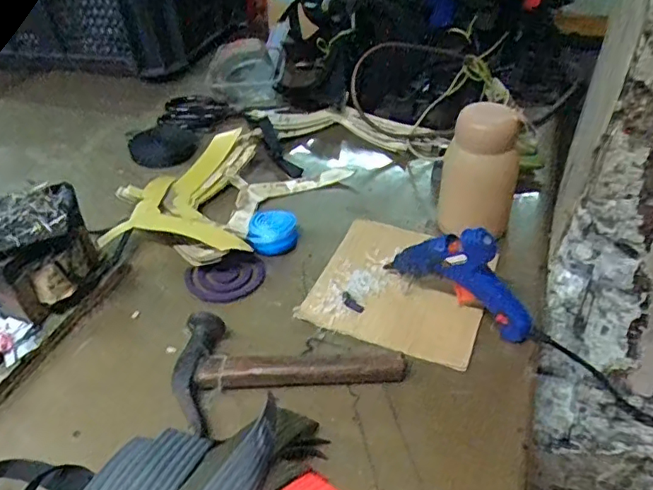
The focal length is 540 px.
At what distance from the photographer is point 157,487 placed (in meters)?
0.346

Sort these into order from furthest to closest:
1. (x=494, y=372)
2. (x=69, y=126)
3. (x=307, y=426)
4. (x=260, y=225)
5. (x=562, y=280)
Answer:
(x=69, y=126) > (x=260, y=225) > (x=562, y=280) > (x=494, y=372) > (x=307, y=426)

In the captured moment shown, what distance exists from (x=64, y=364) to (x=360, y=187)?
377 millimetres

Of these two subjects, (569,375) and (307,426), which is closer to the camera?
(307,426)

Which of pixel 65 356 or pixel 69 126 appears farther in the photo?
pixel 69 126

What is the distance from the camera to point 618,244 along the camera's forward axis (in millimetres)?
405

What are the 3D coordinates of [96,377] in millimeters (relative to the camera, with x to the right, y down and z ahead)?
(-196, 113, 462)

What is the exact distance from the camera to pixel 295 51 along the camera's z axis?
97.4 centimetres

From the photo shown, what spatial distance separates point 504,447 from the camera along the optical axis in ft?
1.309

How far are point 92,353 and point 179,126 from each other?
1.416 ft

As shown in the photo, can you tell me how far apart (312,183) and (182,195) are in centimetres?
15.9

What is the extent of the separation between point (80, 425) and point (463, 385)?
0.305 meters

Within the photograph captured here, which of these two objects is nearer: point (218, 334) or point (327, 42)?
point (218, 334)

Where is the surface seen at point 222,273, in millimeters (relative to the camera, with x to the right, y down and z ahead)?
(-104, 29, 546)

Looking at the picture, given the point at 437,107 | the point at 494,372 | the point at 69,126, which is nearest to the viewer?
the point at 494,372

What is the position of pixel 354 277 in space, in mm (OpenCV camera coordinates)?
(28, 32, 536)

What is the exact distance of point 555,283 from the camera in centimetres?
53.8

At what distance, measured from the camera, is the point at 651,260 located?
391 millimetres

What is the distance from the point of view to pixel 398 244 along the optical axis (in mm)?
578

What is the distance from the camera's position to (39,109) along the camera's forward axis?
3.083ft

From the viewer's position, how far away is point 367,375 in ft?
1.443

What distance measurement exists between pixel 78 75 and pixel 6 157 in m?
0.254

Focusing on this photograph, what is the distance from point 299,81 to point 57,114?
424 millimetres
